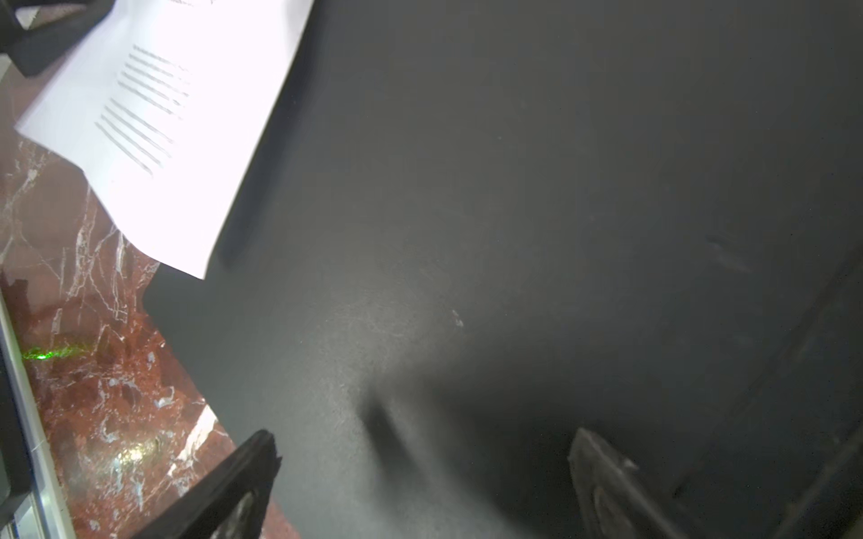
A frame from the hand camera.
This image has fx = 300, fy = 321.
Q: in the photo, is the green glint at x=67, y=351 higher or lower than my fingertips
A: higher
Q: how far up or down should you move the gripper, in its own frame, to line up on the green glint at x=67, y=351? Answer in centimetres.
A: down 4.5 centimetres
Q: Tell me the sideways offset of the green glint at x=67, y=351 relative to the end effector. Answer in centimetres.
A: left 22.8 centimetres
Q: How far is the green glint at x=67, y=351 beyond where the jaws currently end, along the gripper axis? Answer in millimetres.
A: 96 millimetres
